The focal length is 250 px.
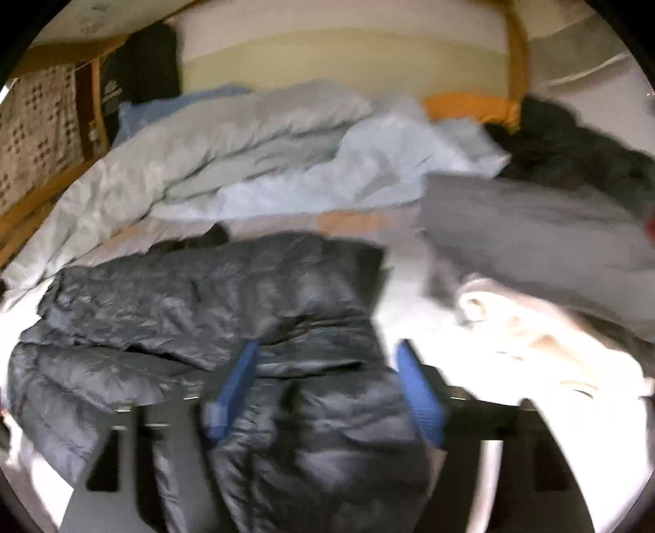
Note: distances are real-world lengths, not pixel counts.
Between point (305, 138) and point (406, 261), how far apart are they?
1.566 feet

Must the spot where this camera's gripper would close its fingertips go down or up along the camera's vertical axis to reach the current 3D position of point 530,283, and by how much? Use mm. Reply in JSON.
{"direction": "up", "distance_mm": 32}

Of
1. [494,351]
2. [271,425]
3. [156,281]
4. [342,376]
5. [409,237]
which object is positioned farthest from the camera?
[409,237]

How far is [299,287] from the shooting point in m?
0.214

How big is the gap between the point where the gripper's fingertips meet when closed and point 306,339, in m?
0.059

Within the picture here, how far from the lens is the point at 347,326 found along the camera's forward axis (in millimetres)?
191

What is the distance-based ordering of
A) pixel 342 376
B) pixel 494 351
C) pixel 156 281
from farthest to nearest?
pixel 156 281 > pixel 494 351 > pixel 342 376

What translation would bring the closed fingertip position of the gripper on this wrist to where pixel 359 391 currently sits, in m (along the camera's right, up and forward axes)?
(0.020, -0.035, 0.015)

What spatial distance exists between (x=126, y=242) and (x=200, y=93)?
0.737 metres

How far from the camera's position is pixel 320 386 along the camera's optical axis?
151 mm

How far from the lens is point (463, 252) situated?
17.6cm

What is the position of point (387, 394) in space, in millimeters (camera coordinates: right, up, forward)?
(39, -73, 142)

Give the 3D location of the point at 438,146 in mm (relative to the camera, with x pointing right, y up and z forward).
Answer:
(241, 279, 448)

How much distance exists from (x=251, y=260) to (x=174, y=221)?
0.429 meters

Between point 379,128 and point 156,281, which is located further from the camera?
point 379,128

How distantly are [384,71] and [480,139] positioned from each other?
50.3 centimetres

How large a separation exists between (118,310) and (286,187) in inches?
14.71

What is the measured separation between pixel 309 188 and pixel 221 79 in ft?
2.709

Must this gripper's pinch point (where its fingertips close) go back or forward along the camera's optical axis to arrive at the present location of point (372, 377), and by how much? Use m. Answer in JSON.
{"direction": "forward", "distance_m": 0.023}

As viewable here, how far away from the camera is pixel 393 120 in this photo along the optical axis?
0.501 m

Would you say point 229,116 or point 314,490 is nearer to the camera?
point 314,490

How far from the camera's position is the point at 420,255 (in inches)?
13.46

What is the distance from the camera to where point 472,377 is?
19.0cm

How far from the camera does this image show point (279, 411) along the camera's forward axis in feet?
0.456

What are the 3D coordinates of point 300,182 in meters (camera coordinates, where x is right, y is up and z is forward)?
(-0.050, 0.186, 0.472)

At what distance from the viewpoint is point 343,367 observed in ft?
0.540

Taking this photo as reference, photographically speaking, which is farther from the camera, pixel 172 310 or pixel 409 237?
pixel 409 237
